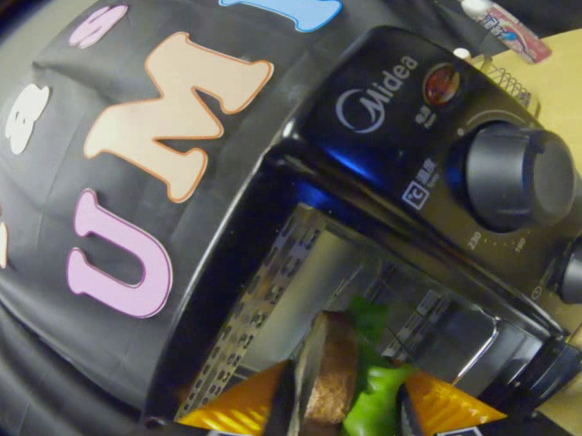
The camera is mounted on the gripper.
Looking at the spot at (121, 227) and the spot at (331, 168), what sits nearer the lens is the spot at (331, 168).
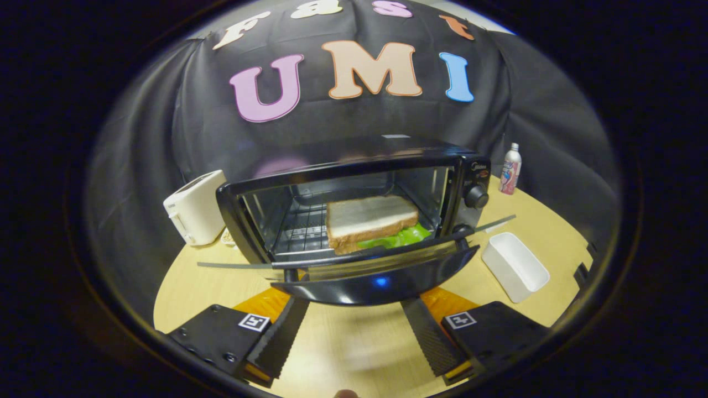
Looking at the spot at (366, 99) and the spot at (357, 188), what sits nearer the lens is the spot at (357, 188).
